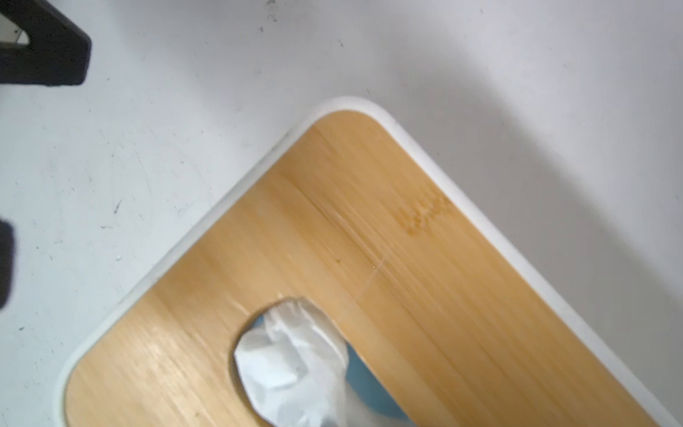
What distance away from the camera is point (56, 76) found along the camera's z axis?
0.119 metres

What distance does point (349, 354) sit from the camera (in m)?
0.094

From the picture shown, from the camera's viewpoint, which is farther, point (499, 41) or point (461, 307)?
point (499, 41)

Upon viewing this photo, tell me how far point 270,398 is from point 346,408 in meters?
0.018

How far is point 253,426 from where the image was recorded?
0.309 ft

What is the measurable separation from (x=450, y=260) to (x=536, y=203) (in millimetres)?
90

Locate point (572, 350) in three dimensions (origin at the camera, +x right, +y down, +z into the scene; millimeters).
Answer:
(53, 29, 87)

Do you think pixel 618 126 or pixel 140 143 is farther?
pixel 140 143

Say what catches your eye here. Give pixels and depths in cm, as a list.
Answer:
- tissue paper [294,362]: 9.3 cm
- wooden lid [428,272]: 9.4 cm

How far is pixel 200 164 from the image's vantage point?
0.191 metres

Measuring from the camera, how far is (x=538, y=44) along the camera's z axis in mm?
172

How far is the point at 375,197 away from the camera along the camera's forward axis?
0.321ft

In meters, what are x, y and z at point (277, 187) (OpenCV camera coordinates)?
(-0.016, -0.006, 0.102)

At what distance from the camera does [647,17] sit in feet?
0.545

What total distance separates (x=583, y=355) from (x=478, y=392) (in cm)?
2.5

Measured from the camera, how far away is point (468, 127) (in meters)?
0.172

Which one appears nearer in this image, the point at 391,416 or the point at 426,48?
the point at 391,416

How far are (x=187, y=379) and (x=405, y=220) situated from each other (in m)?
0.066
